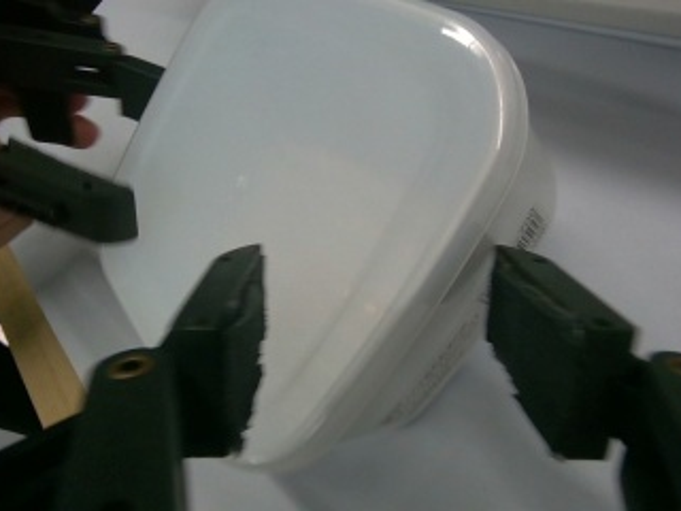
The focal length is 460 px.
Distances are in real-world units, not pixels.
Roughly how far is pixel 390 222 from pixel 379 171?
0.042ft

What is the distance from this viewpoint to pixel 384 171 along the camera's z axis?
0.103 meters

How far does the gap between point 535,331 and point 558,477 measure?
0.238ft

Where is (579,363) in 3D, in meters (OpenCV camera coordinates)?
(0.035, 0.016, 0.067)

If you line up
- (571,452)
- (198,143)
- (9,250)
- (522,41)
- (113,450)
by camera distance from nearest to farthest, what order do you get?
(113,450)
(571,452)
(198,143)
(522,41)
(9,250)

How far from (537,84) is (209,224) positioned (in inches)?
5.29

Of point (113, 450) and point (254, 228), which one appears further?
point (254, 228)

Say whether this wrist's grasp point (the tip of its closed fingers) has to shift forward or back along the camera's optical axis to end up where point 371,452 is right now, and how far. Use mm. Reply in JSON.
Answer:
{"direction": "forward", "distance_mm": 38}

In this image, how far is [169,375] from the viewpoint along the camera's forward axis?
0.201 feet

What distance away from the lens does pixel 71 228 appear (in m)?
0.134

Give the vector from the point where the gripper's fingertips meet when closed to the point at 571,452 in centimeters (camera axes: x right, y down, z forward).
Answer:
(2.8, 2.4, -4.1)

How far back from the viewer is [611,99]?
0.532 feet

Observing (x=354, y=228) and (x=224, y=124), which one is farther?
(x=224, y=124)

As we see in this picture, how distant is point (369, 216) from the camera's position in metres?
0.101

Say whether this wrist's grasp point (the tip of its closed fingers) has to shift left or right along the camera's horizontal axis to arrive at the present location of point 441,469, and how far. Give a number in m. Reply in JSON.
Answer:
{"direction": "right", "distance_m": 0.022}

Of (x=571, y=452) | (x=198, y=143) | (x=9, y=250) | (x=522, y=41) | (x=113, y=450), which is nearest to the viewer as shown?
(x=113, y=450)

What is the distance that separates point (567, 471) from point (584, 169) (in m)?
0.096

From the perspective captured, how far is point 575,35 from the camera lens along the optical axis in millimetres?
179

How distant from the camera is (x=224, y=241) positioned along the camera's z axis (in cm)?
14.1

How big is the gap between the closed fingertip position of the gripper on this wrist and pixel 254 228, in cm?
3.9

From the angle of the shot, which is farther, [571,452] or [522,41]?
[522,41]

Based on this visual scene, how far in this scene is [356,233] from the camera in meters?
0.102

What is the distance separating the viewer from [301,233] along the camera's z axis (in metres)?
0.115

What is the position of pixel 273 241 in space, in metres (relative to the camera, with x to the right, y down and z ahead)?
(-0.018, -0.004, 0.123)

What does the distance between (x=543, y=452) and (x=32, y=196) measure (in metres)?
0.162

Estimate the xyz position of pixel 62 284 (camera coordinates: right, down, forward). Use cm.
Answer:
(-15.9, 1.6, 26.2)
